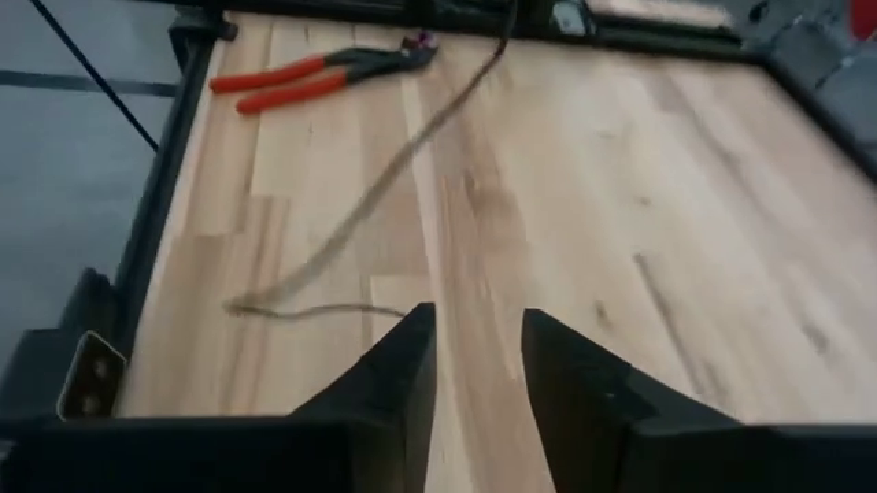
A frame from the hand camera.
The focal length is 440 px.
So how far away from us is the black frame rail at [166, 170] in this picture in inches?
about 13.3 inches
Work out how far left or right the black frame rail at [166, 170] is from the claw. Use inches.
left: 8.7 inches
